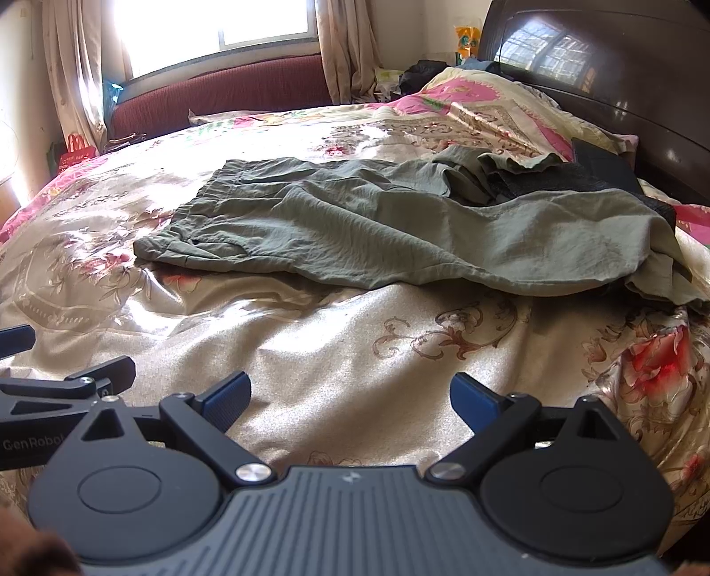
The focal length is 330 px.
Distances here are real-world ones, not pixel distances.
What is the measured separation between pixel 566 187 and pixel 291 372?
409mm

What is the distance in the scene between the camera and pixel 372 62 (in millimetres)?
1817

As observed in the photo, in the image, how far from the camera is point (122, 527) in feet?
0.109

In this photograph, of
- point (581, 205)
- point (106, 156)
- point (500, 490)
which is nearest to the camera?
point (500, 490)

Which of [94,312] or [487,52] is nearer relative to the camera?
[94,312]

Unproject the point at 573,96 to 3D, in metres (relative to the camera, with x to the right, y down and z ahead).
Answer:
(0.713, -0.639, 0.724)

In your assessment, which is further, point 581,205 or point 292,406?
point 581,205

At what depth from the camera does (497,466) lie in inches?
2.12

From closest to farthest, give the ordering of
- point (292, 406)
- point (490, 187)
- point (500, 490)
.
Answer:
point (500, 490) < point (292, 406) < point (490, 187)

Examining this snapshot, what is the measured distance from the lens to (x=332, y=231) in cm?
33.7

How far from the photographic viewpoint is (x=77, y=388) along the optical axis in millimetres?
97

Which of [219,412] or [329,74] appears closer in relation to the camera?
[219,412]

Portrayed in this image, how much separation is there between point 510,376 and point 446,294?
0.088 meters

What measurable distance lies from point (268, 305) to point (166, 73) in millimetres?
2420

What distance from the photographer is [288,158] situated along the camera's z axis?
20.30 inches

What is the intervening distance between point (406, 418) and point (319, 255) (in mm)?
184

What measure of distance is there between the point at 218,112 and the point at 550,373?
226.9 centimetres

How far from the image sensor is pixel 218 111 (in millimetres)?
1793

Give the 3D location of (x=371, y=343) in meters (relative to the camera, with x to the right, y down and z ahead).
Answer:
(0.015, 0.032, 0.222)

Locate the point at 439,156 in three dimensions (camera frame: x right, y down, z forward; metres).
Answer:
(0.135, -0.210, 0.449)

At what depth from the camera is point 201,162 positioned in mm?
637

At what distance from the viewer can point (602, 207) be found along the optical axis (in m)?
0.279

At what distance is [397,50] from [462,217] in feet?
7.333
